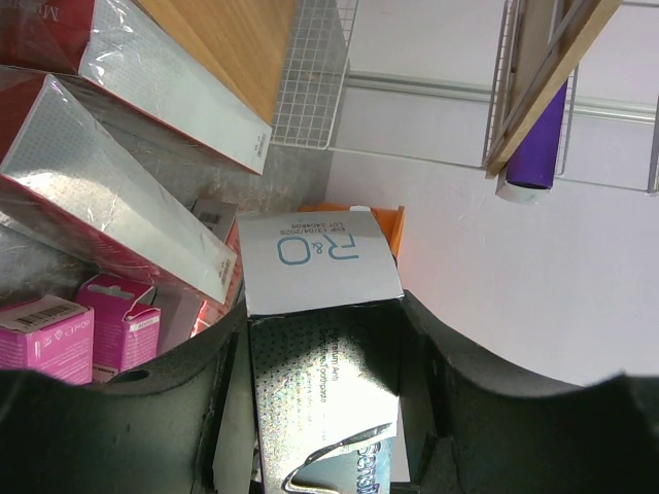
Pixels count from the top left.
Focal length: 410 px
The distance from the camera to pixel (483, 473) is 6 cm.
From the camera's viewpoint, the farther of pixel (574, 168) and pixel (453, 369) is pixel (574, 168).
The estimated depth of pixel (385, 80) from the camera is 87 cm.
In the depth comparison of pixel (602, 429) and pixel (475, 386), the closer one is pixel (602, 429).
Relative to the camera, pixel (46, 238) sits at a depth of 19 cm.
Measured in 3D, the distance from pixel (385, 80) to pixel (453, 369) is 89 cm.
